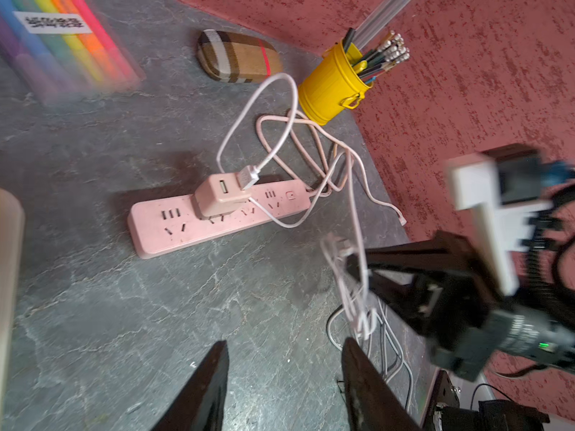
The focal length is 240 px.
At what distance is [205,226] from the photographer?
0.238 m

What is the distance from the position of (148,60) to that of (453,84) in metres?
0.627

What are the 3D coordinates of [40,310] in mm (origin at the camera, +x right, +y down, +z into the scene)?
(-172, 62, 167)

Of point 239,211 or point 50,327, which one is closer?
point 50,327

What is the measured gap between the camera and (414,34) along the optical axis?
0.590 meters

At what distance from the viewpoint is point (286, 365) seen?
279 mm

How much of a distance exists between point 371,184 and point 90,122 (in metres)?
0.526

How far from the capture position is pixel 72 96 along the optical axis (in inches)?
8.45

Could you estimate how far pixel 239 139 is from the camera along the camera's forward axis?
0.346 meters

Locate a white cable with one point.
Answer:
(294, 100)

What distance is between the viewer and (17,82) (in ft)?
0.650

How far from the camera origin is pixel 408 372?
43.5 centimetres

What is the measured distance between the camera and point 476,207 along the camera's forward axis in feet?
0.543

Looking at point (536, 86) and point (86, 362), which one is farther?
point (536, 86)

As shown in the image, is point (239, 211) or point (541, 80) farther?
point (541, 80)

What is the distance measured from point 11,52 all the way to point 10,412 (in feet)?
0.803

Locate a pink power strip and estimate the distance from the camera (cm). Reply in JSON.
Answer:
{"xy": [166, 227], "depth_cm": 21.4}

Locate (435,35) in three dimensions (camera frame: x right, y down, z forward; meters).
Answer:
(0.344, -0.393, 0.565)

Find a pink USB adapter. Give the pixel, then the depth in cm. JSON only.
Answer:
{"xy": [220, 194], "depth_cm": 20.8}

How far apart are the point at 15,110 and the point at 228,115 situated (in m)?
0.212
